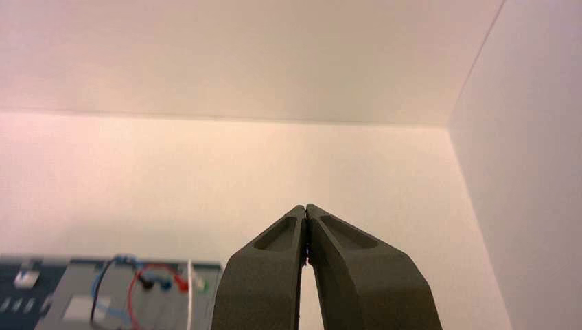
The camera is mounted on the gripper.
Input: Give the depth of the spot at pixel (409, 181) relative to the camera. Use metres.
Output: The spot at pixel (409, 181) is at a depth of 0.539 m.
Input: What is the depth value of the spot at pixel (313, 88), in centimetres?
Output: From where the picture was taken, the spot at pixel (313, 88) is about 58.1 cm away.
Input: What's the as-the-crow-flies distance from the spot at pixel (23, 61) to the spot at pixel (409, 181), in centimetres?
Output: The vector from the spot at pixel (23, 61) to the spot at pixel (409, 181) has a length of 77.9 cm.
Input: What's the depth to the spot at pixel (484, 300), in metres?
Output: The spot at pixel (484, 300) has a depth from the camera of 0.409 m.
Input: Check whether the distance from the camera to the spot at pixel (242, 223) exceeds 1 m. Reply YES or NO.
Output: NO
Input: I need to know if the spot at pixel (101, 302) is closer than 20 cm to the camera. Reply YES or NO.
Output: NO
